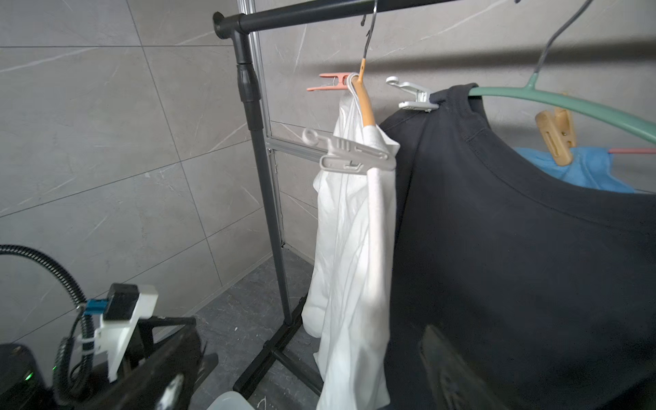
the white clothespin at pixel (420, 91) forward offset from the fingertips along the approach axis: 23.0 cm
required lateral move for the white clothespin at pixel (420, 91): right
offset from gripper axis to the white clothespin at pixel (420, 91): right: 11.8 cm, then up: 8.0 cm
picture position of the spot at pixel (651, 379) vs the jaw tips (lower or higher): lower
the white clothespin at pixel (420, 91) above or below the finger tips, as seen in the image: above
